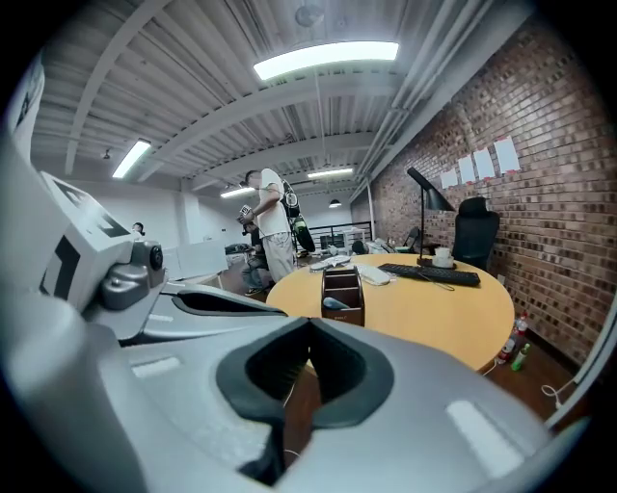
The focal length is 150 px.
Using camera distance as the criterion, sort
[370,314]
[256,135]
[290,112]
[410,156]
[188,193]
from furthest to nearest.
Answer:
[188,193], [256,135], [410,156], [290,112], [370,314]

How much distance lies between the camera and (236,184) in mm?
4519

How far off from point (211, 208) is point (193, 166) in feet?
6.102

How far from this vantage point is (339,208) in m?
5.082

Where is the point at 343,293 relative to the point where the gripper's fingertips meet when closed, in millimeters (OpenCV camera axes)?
(96, 72, 261)

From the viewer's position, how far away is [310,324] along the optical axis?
9.9cm

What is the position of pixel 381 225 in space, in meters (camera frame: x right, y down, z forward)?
(2.333, -0.649, 4.472)

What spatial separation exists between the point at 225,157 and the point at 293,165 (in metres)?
2.008

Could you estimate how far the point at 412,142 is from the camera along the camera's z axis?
204.6 centimetres

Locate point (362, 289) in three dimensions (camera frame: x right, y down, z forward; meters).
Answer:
(0.131, 0.111, 0.348)

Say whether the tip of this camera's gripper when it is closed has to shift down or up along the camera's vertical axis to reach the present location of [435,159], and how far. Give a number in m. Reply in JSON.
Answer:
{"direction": "up", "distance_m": 1.346}

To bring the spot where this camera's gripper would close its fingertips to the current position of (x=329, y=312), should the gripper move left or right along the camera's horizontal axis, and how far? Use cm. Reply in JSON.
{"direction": "right", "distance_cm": 5.3}

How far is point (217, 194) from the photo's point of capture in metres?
4.743

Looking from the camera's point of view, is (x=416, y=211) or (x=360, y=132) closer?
(x=416, y=211)

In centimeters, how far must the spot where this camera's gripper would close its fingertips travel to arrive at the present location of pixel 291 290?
54.6

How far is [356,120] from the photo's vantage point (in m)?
2.352

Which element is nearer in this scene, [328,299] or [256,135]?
[328,299]

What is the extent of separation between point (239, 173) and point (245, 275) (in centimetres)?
268.0

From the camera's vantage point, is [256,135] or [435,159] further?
[256,135]

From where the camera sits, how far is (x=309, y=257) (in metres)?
4.538

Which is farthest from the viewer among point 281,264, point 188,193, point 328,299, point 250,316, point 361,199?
point 361,199

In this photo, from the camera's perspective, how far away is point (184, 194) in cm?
340.0

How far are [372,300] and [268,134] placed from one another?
346.2 centimetres

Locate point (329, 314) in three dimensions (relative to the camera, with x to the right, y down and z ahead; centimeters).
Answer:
(4.7, 16.7, 33.2)

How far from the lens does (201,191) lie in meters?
4.058

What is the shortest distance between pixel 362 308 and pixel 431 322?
0.192m

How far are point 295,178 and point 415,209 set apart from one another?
383.7cm
